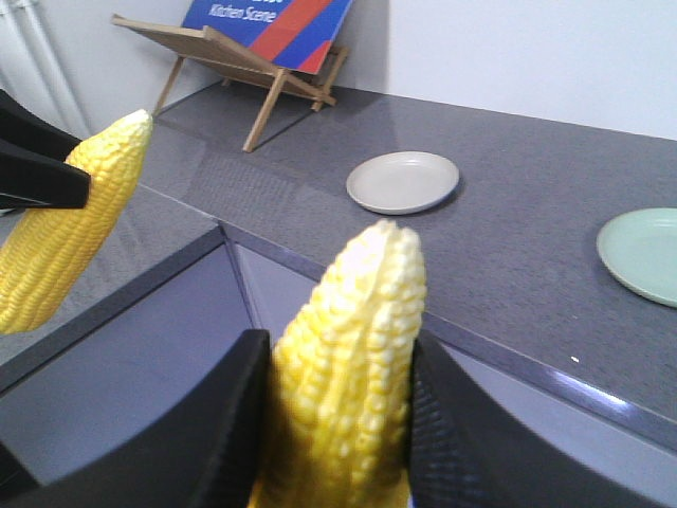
Comparing the surface at (440, 352) and the surface at (185, 389), the smaller distance from the camera belongs to the surface at (440, 352).
In this image, the depth of the surface at (652, 313) is roughly 63.5 cm.
Between the blue sign at (262, 20) and the surface at (626, 95), the object deeper in the scene is the blue sign at (262, 20).
In camera coordinates, the surface at (291, 467) has a depth of 10.3 cm.
